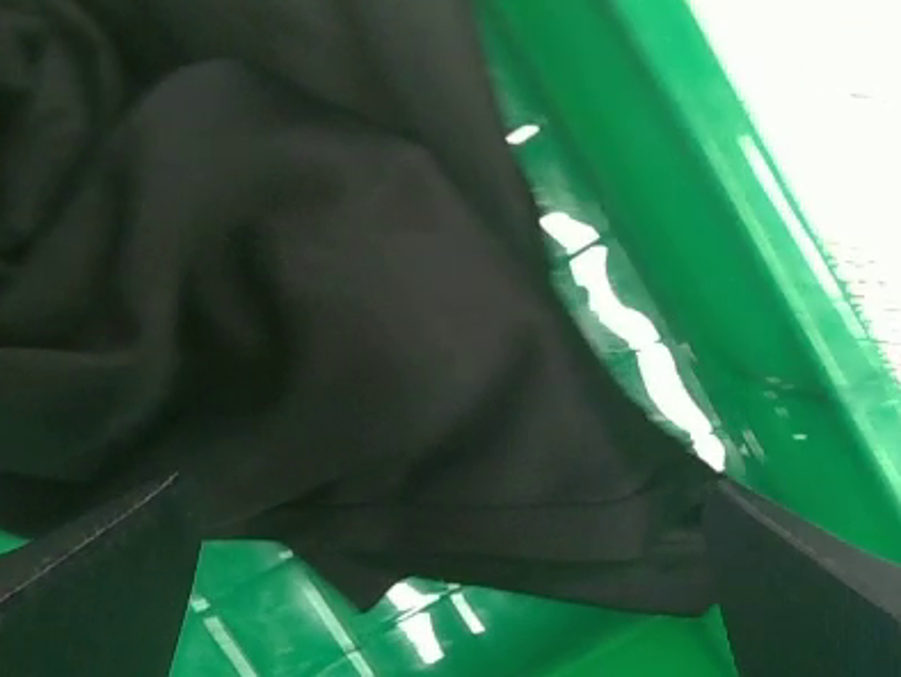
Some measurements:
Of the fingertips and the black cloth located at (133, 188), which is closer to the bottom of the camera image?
The fingertips

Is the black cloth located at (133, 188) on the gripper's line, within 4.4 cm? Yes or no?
No

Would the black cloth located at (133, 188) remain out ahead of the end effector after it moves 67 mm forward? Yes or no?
No

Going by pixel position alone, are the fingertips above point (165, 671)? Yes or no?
Yes

